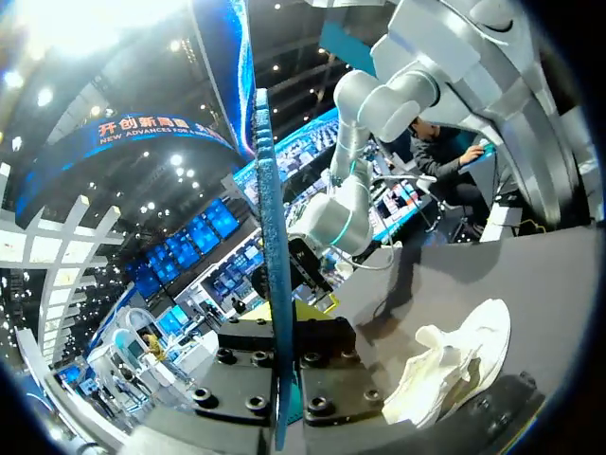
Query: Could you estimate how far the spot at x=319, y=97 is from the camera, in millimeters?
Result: 5902 millimeters
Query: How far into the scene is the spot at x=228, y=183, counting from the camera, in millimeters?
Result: 6232 millimeters
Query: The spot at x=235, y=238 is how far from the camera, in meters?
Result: 6.388 meters
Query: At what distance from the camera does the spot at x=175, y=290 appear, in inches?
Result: 225.7 inches
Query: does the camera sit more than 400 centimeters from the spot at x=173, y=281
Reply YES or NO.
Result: YES
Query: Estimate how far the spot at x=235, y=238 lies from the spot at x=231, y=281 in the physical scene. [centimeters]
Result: 140.1 centimeters
